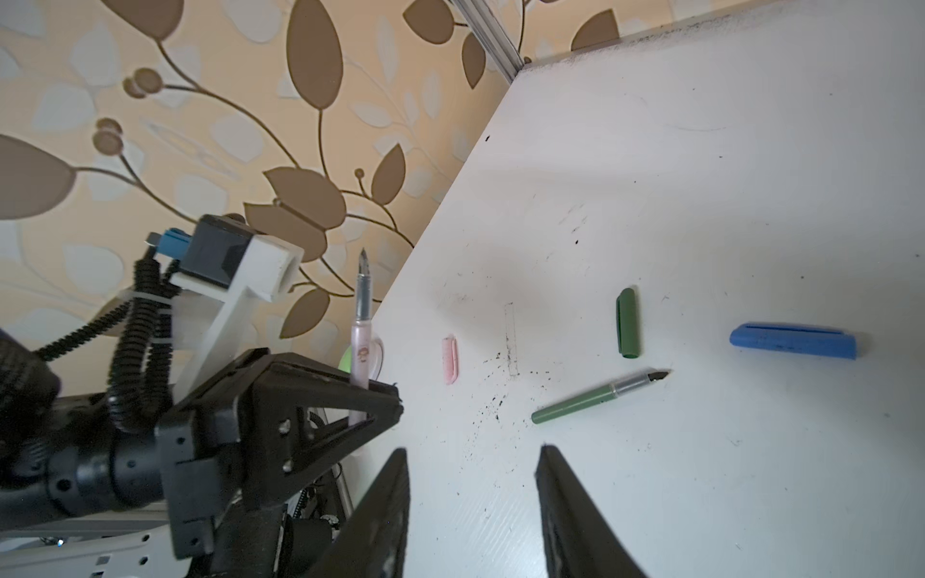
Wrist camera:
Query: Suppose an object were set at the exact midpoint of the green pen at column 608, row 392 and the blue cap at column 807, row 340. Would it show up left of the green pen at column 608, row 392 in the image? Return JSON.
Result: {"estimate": "no"}
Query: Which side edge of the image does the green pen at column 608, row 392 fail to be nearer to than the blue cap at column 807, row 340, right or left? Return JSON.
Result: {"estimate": "right"}
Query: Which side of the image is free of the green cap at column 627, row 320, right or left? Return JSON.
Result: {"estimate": "left"}
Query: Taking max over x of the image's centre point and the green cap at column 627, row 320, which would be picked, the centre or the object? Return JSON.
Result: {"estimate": "the object"}
